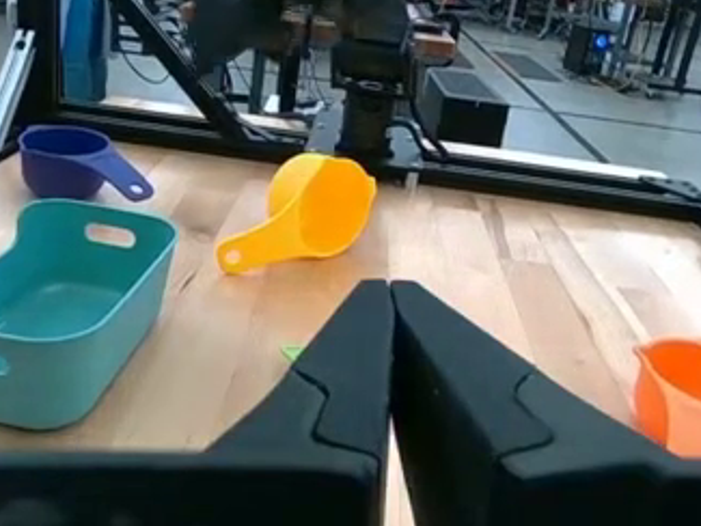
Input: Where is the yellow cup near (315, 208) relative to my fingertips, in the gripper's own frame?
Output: 0.010 m left, then 0.135 m down, then 0.398 m forward.
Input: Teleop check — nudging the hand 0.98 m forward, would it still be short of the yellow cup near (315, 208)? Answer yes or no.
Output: No.
